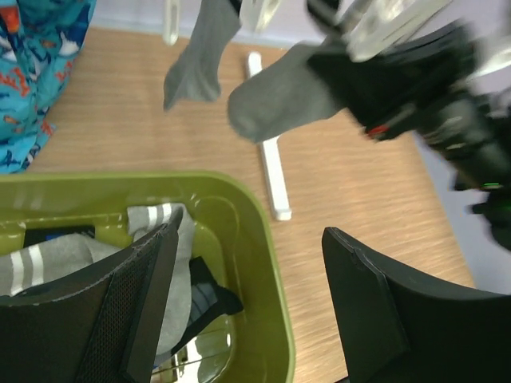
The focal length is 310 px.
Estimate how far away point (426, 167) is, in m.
0.814
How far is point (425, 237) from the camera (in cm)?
71.9
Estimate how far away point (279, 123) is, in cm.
34.6
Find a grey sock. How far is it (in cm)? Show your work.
Position in the image: (284, 97)
Endpoints: (269, 66), (291, 128)
Span in pixels = sqrt((291 - 269)**2 + (128 - 66)**2) = 66 px
Real span ~ 6.8 cm
Distance from the camera = focal length * real span / span in pixels = 310 * 6.8 / 66 = 31.9 cm
